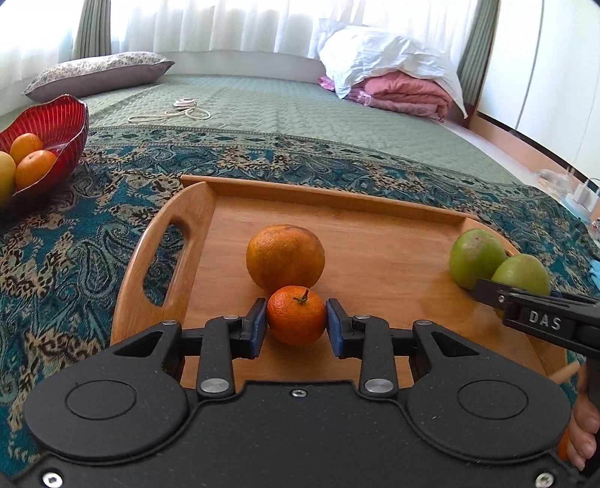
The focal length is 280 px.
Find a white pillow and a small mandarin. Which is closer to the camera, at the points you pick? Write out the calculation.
White pillow: pixel (382, 53), depth ≈ 101.7 cm
Small mandarin: pixel (296, 315), depth ≈ 13.1 cm
Comparison: 13.1 < 101.7
Closer to the camera: small mandarin
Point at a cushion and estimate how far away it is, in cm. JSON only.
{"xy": [98, 73], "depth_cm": 75.1}
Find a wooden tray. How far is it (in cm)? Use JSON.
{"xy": [338, 195], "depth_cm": 29.5}
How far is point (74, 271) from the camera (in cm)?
16.9
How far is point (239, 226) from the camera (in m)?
0.247
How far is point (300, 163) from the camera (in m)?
0.402
